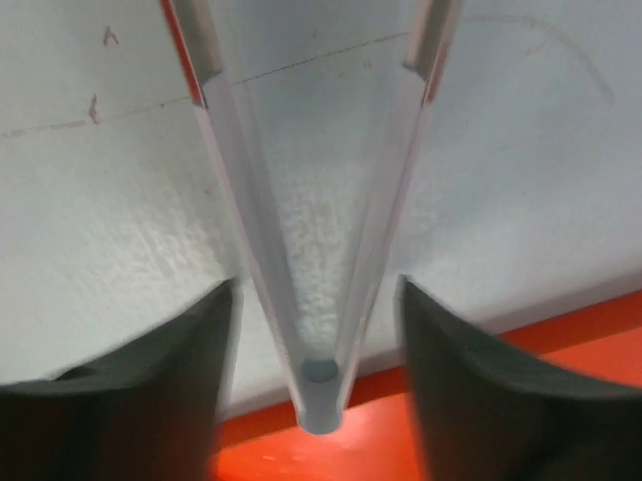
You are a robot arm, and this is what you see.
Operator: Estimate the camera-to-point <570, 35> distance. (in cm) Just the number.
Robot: 10.5
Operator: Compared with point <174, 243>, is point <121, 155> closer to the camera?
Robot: Yes.
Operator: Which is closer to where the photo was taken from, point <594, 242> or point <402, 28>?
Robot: point <402, 28>
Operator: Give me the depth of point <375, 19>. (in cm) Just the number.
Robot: 10.1
